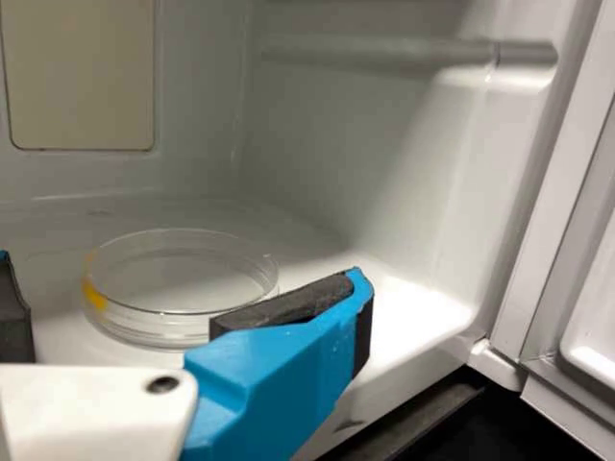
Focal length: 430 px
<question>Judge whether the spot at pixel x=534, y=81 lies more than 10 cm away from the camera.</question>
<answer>Yes.</answer>
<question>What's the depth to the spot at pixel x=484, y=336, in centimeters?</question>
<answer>Approximately 21.5 cm.</answer>
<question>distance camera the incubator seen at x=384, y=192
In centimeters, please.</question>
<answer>Approximately 25.9 cm.</answer>
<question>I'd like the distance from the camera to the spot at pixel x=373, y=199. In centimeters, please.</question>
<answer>Approximately 26.7 cm.</answer>
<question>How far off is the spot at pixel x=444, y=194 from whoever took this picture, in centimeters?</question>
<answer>Approximately 22.3 cm.</answer>
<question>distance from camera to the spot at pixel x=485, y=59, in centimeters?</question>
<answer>Approximately 20.4 cm.</answer>
